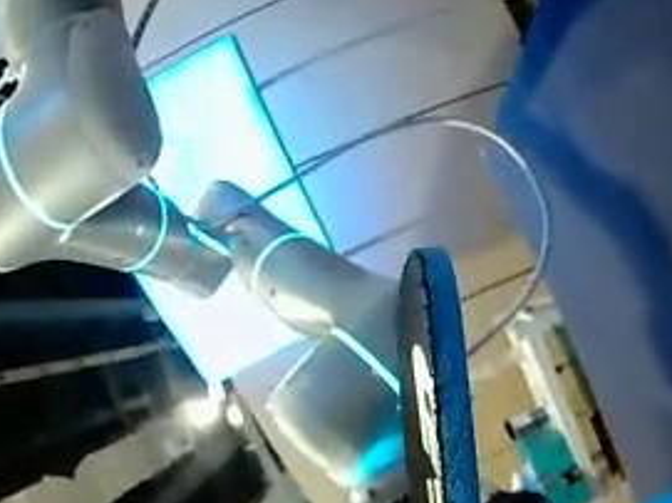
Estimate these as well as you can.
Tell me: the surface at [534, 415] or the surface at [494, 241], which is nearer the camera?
the surface at [534, 415]
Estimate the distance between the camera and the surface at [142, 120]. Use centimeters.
36 cm
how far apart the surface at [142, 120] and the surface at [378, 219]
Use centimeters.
188 cm
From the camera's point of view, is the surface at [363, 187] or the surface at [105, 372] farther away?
the surface at [105, 372]
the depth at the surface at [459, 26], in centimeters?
217 cm
